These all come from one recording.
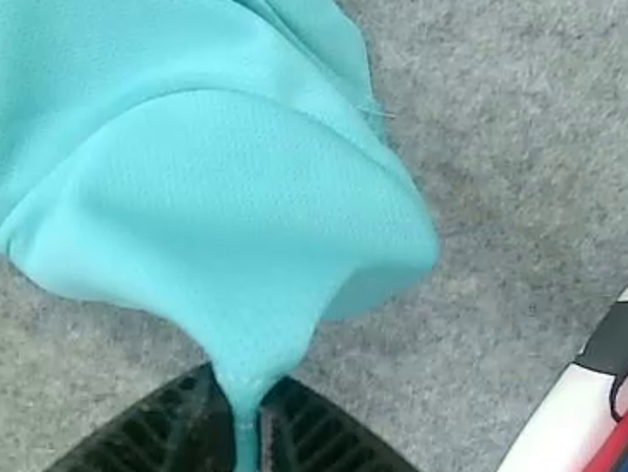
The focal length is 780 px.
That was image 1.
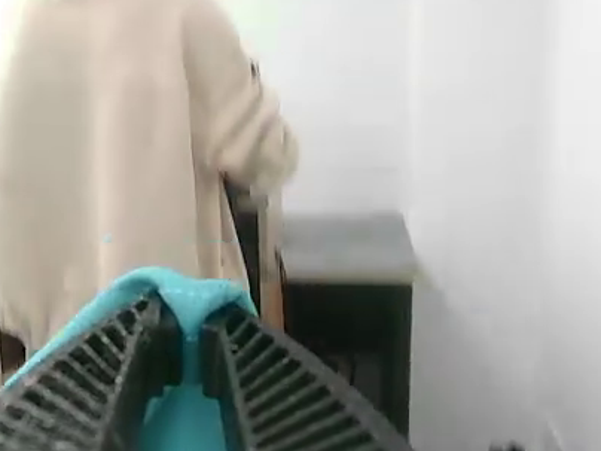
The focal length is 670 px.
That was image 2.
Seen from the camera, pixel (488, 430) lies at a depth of 74.2 inches.
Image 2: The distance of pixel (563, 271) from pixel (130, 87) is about 43.4 inches.
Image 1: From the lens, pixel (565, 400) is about 8.6 inches away.
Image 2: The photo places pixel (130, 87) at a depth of 35.0 inches.
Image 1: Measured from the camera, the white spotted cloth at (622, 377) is 8.3 inches away.
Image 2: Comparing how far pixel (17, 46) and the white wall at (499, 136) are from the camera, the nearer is pixel (17, 46).
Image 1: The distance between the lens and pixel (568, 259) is 8.7 inches.
